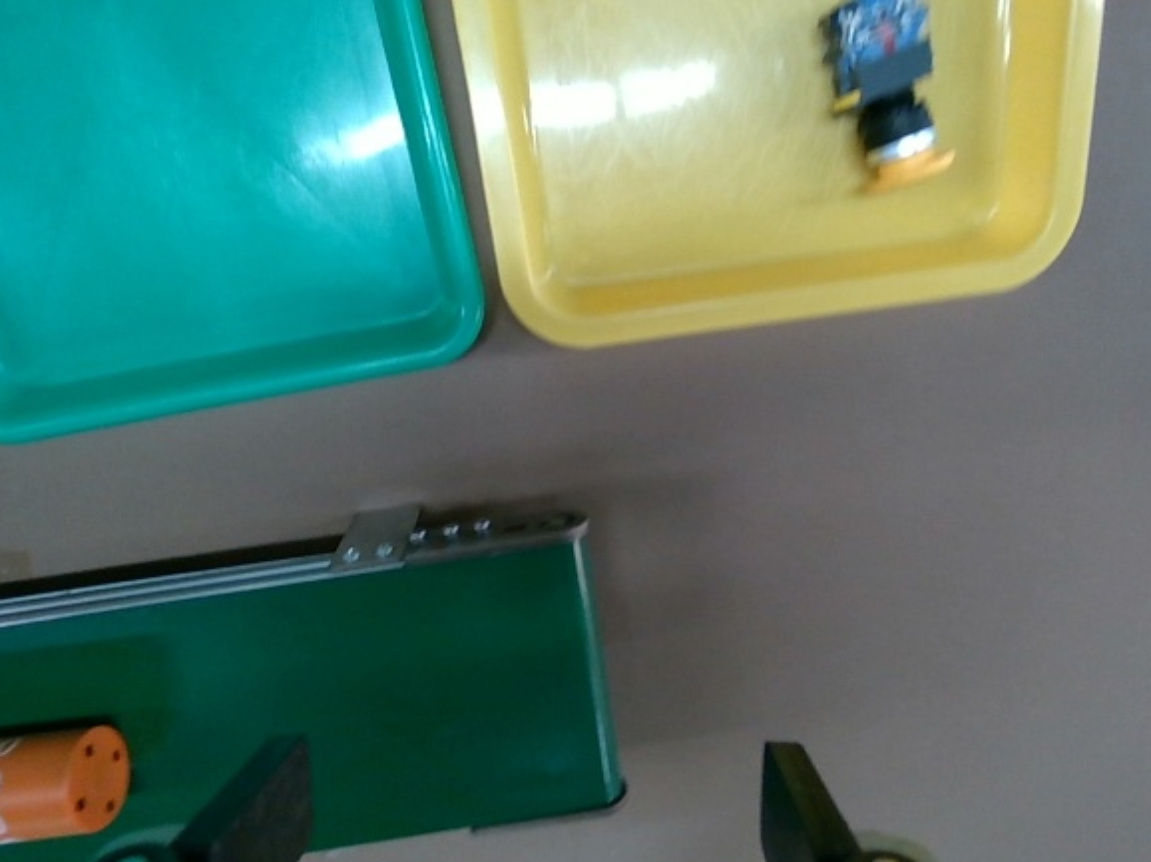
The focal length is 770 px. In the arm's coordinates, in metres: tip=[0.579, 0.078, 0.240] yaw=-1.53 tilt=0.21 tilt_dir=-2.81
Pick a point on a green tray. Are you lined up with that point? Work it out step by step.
Green tray: pixel (212, 210)
Where the gripper would land: (538, 449)
Offset right in the picture ≈ -0.143 m
Offset up in the picture ≈ 0.119 m
Picture right, in the arm's axes = (cos(yaw), sin(yaw)) = (cos(-1.53), sin(-1.53)) = (0.041, -0.999)
Picture up, in the arm's axes = (-sin(yaw), cos(yaw)) = (0.999, 0.041)
Move = offset right · picture right + offset up · picture up = -0.143 · (0.041, -0.999) + 0.119 · (0.999, 0.041) = (0.113, 0.148) m
Goal = tip + move = (0.579, 0.078) + (0.113, 0.148) = (0.692, 0.226) m
Distance to move = √(0.113² + 0.148²) = 0.186 m
Lined up (within 0.02 m)? 0.186 ≥ 0.02, so no
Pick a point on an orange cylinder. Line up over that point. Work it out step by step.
Orange cylinder: pixel (42, 785)
Where the gripper would land: (538, 449)
Offset right in the picture ≈ -0.219 m
Offset up in the picture ≈ -0.116 m
Picture right, in the arm's axes = (cos(yaw), sin(yaw)) = (cos(-1.53), sin(-1.53)) = (0.041, -0.999)
Picture up, in the arm's axes = (-sin(yaw), cos(yaw)) = (0.999, 0.041)
Move = offset right · picture right + offset up · picture up = -0.219 · (0.041, -0.999) + (-0.116) · (0.999, 0.041) = (-0.125, 0.214) m
Goal = tip + move = (0.579, 0.078) + (-0.125, 0.214) = (0.454, 0.292) m
Distance to move = √((-0.125)² + 0.214²) = 0.248 m
Lined up to begin with (within 0.02 m)? 0.248 ≥ 0.02, so no
